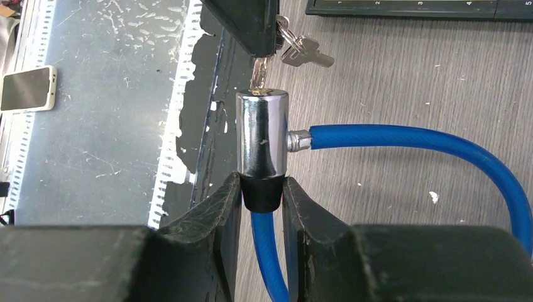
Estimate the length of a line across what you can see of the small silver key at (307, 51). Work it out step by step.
True span ≈ 1.2 cm
Edges: (307, 62), (308, 38)
Apparent span = √((308 - 307)² + (62 - 38)²) = 24 px
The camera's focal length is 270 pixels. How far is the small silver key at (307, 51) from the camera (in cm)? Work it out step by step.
Distance from the camera = focal length × true span / apparent span = 270 × 1.2 / 24 = 13.5 cm
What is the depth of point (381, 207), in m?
0.252
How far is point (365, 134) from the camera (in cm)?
14.6
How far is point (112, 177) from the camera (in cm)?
40.5
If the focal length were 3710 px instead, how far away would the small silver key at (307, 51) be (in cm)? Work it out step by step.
Distance from the camera = focal length × true span / apparent span = 3710 × 1.2 / 24 = 185.5 cm
